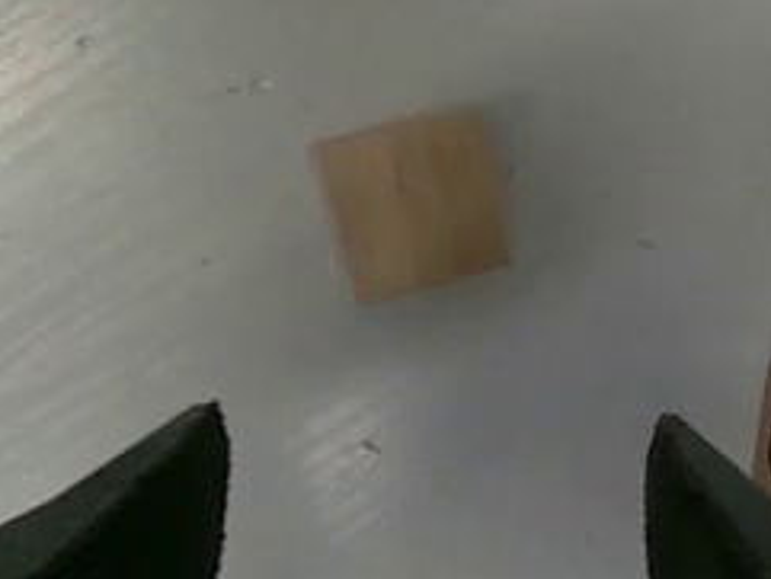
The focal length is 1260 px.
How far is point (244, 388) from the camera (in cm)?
25.5
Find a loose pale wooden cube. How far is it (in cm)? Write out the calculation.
Position in the image: (411, 199)
Opposite edges: (334, 225), (504, 178)
Apparent size = √((504 − 334)² + (225 − 178)²) = 176 px
Real size ≈ 3.2 cm
Depth = focal length × real size ÷ apparent size = 1260 × 3.2 ÷ 176 = 22.9 cm
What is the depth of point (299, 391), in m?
0.257
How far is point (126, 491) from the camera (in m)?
0.114
